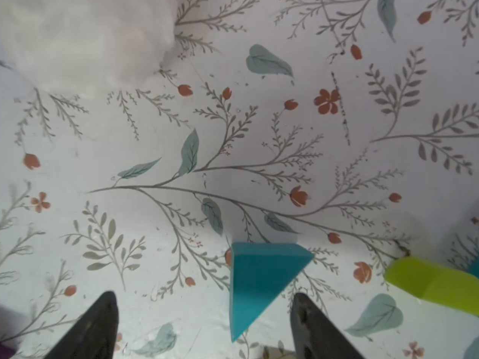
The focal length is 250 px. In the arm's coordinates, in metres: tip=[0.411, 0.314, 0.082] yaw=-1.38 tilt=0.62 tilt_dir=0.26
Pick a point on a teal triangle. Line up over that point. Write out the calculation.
Teal triangle: at (260, 276)
Going straight down, the gripper lands at: (210, 269)
Gap right in the image: about 0.026 m
Gap up in the image: about 0.003 m
Image right, in the arm's axes = (cos(yaw), sin(yaw)) = (cos(-1.38), sin(-1.38)) = (0.190, -0.982)
Image up, in the arm's axes = (-sin(yaw), cos(yaw)) = (0.982, 0.190)
Move = gap right * image right + gap up * image up = 0.026 * (0.190, -0.982) + 0.003 * (0.982, 0.190) = (0.008, -0.025) m
New position = tip + move = (0.411, 0.314) + (0.008, -0.025) = (0.419, 0.289) m
Distance to move = sqrt(0.008^2 + (-0.025)^2) = 0.026 m
Lined up before the move (within 0.02 m)? 0.026 >= 0.02, so no
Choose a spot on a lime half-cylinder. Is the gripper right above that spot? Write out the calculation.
Lime half-cylinder: at (437, 287)
Going straight down, the gripper lands at: (210, 269)
Gap right in the image: about 0.111 m
Gap up in the image: about 0.001 m
Image right, in the arm's axes = (cos(yaw), sin(yaw)) = (cos(-1.38), sin(-1.38)) = (0.190, -0.982)
Image up, in the arm's axes = (-sin(yaw), cos(yaw)) = (0.982, 0.190)
Move = gap right * image right + gap up * image up = 0.111 * (0.190, -0.982) + 0.001 * (0.982, 0.190) = (0.022, -0.109) m
New position = tip + move = (0.411, 0.314) + (0.022, -0.109) = (0.433, 0.205) m
Distance to move = sqrt(0.022^2 + (-0.109)^2) = 0.111 m
Lined up (within 0.02 m)? 0.111 >= 0.02, so no
